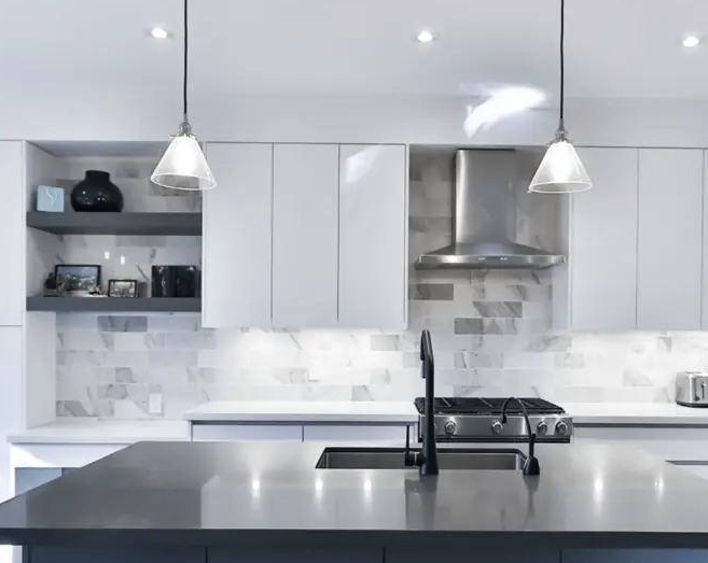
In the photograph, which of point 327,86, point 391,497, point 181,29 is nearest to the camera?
point 391,497

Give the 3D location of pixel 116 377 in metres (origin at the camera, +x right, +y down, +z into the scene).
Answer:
(-1.49, 0.61, 4.41)

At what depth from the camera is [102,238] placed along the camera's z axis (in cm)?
444

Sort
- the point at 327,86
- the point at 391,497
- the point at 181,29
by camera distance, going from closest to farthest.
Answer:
the point at 391,497
the point at 181,29
the point at 327,86

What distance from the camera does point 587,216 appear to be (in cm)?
396

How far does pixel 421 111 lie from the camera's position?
158 inches

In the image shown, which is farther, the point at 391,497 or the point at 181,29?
the point at 181,29

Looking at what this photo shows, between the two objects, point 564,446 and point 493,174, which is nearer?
point 564,446

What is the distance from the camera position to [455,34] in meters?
3.27

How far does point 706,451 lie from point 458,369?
4.87 ft

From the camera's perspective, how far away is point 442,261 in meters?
3.96

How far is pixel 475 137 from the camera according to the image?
397 cm

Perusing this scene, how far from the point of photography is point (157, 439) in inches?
152

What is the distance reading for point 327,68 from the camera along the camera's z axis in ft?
12.1

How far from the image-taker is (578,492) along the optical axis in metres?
1.78

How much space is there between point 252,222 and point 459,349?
150 centimetres

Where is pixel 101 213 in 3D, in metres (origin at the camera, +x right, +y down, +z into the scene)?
(-1.43, -0.38, 4.08)

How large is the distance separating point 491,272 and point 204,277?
1.76 metres

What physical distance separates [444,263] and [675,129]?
151 centimetres

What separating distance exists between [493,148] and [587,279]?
0.93 meters

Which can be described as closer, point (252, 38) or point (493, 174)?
point (252, 38)

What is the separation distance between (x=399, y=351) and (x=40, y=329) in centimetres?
214

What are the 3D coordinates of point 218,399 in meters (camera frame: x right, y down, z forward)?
(-0.85, 0.75, 4.37)
